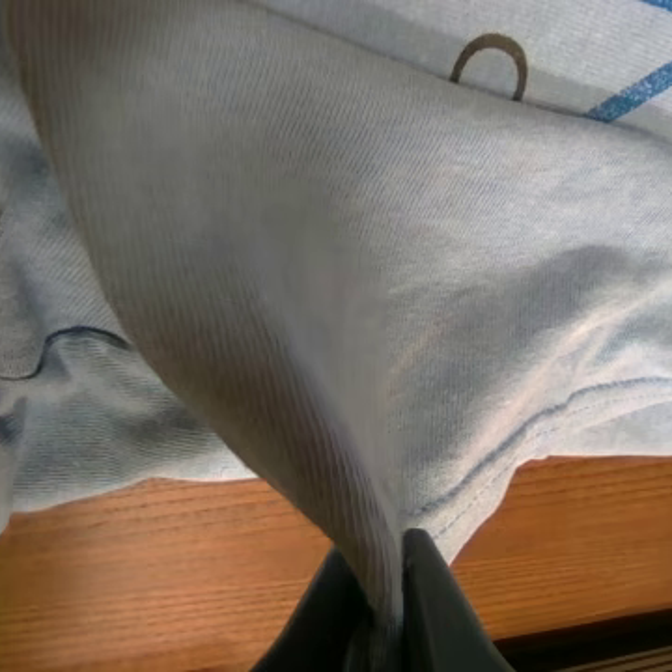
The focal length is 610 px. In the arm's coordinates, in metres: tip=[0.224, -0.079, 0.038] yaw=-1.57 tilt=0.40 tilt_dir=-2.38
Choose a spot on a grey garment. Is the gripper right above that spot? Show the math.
Grey garment: at (389, 292)
Spot straight below the gripper: (322, 347)
Gap right in the image ≈ 0.013 m
Gap up in the image ≈ 0.016 m
Image right, in the arm's axes = (cos(yaw), sin(yaw)) = (cos(-1.57), sin(-1.57)) = (0.001, -1.000)
Image up, in the arm's axes = (-sin(yaw), cos(yaw)) = (1.000, 0.001)
Move = gap right × image right + gap up × image up = 0.013 × (0.001, -1.000) + 0.016 × (1.000, 0.001) = (0.016, -0.013) m
Goal = tip + move = (0.224, -0.079) + (0.016, -0.013) = (0.240, -0.092) m
Length of the move = √(0.016² + (-0.013)²) = 0.021 m
Lined up (within 0.02 m)? 0.021 ≥ 0.02, so no
